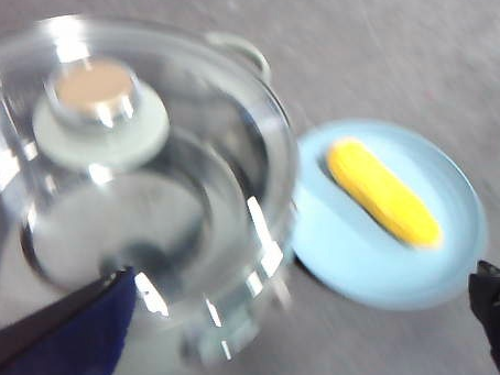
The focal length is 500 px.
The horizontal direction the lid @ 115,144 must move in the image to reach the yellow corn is right.
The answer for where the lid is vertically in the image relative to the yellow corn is up.
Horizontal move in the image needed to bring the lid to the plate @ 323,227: right.
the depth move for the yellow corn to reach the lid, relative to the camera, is closer
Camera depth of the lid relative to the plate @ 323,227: closer.
